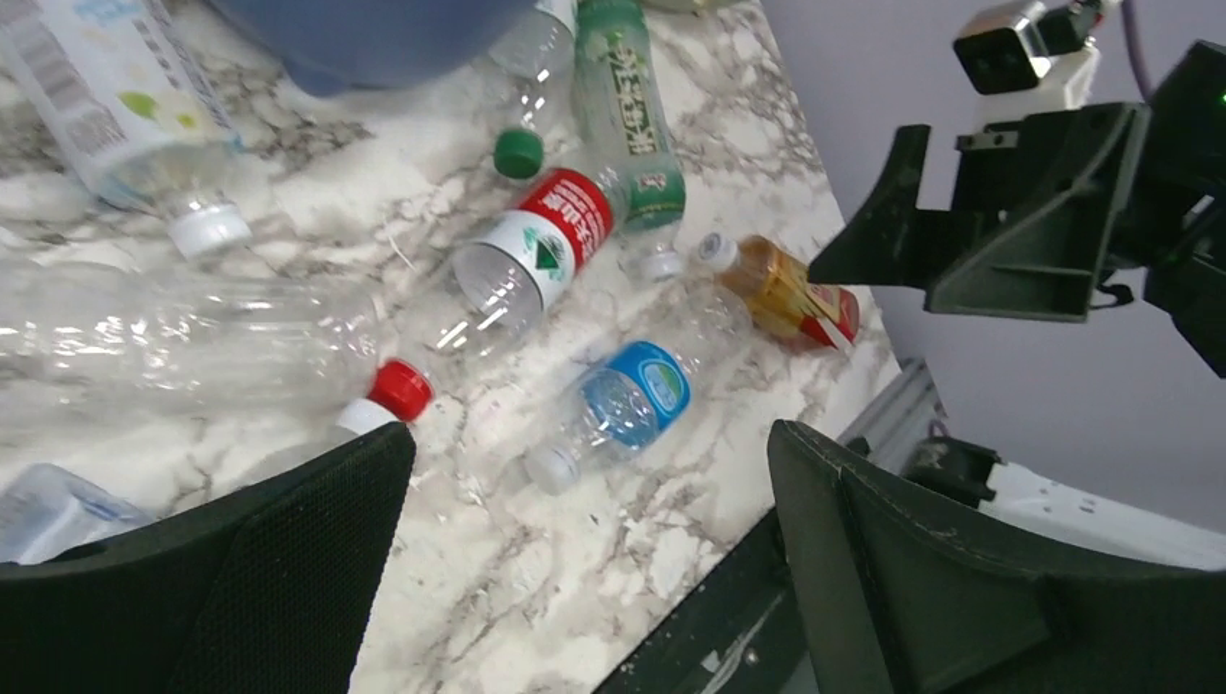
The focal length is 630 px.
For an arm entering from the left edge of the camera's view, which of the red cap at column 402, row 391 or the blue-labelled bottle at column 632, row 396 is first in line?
the red cap
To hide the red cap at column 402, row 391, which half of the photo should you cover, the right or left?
left
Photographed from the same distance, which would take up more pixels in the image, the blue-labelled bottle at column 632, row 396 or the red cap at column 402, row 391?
the blue-labelled bottle
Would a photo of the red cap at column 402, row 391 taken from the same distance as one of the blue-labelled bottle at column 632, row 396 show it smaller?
yes
